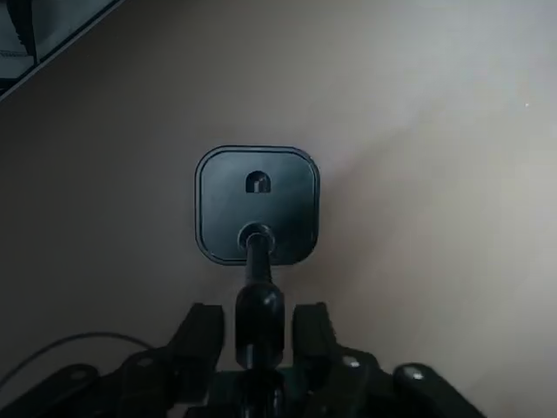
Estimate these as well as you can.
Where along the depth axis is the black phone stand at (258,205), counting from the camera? 34.0cm
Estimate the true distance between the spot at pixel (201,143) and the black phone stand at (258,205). 8.8cm
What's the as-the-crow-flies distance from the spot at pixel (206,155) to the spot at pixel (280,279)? 15.2cm
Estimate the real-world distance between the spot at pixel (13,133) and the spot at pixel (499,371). 59.0cm
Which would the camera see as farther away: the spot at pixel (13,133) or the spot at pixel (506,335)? The spot at pixel (506,335)
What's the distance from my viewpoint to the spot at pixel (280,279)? 36.5cm
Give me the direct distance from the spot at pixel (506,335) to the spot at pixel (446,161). 21.8cm
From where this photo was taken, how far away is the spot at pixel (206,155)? 33.2cm
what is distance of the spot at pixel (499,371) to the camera 39.3cm
